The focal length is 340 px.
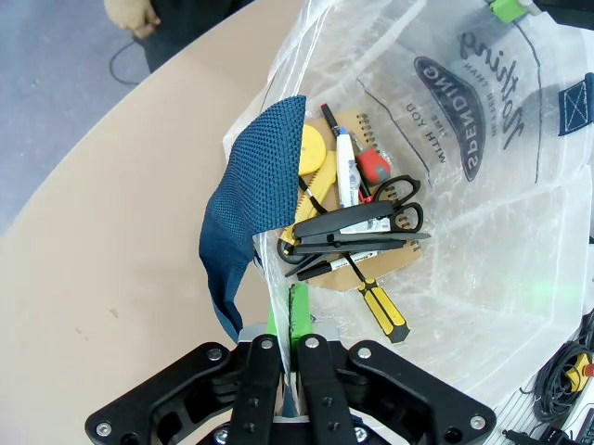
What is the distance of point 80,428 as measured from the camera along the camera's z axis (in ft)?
1.057

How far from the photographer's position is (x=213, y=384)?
99mm

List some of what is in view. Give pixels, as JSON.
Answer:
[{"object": "yellow disc", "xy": [313, 149]}, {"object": "yellow-handled screwdriver", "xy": [382, 311]}]

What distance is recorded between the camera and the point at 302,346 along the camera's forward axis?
0.361 ft

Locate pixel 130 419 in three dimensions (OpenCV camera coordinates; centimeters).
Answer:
(-4.1, 4.9, 7.1)

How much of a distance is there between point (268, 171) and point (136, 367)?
1.161ft

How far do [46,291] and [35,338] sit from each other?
0.218 ft

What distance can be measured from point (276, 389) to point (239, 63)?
43.2 centimetres

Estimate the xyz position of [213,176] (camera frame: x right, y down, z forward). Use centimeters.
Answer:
(-9.3, -6.4, 39.7)

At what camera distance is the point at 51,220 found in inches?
13.71

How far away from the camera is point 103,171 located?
0.369 m

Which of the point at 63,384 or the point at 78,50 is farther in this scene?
the point at 78,50

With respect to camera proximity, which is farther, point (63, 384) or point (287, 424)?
point (63, 384)

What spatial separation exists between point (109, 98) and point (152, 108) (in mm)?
991

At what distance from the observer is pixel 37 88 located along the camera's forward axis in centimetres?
105.9

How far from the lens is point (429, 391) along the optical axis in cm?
8.4

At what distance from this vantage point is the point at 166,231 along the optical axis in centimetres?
37.8

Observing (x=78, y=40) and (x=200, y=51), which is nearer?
(x=200, y=51)
